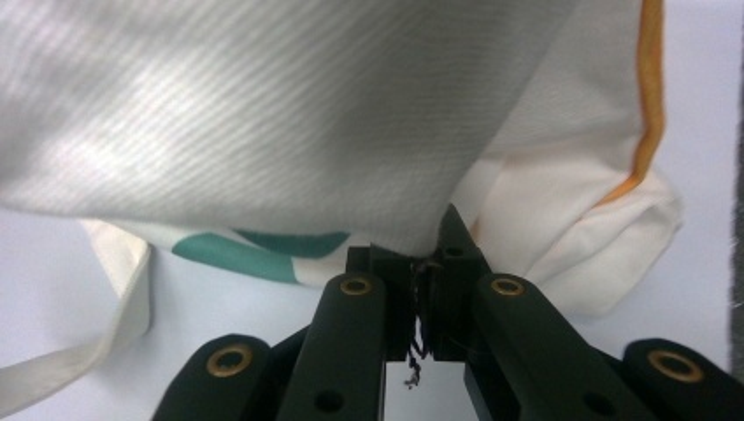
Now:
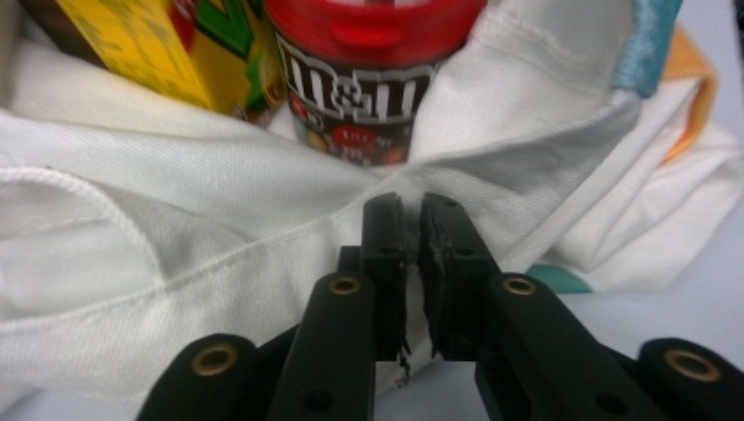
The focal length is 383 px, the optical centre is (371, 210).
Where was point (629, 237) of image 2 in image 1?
[564, 265]
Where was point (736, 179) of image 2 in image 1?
[666, 223]
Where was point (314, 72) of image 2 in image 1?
moved
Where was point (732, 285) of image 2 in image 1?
[687, 320]
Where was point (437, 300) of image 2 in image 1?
on the gripper
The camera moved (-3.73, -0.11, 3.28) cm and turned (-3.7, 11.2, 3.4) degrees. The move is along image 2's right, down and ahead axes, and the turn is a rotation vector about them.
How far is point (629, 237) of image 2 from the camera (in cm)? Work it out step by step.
In image 1: (564, 265)
Lens distortion: small
Corrected for the turn = (564, 265) rotated by (3.7, -11.2, -3.4) degrees = (479, 228)
Disparity in x = 479 - 629 = -150 px
Pixels from centre = 479 - 371 = 108 px
Depth = (focal length · move right - pixels from centre · move ahead) / disparity = (383 · (-3.73) - 108 · 3.28) / (-150) = (-1428.59 - 354.24) / (-150) = -1782.83 / (-150) = 11.9 cm
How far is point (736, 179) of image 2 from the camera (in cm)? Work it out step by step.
In image 1: (666, 223)
Lens distortion: small
Corrected for the turn = (666, 223) rotated by (3.7, -11.2, -3.4) degrees = (561, 185)
Disparity in x = 561 - 736 = -175 px
Pixels from centre = 561 - 371 = 190 px
Depth = (focal length · move right - pixels from centre · move ahead) / disparity = (383 · (-3.73) - 190 · 3.28) / (-175) = (-1428.59 - 623.2) / (-175) = -2051.79 / (-175) = 11.7 cm
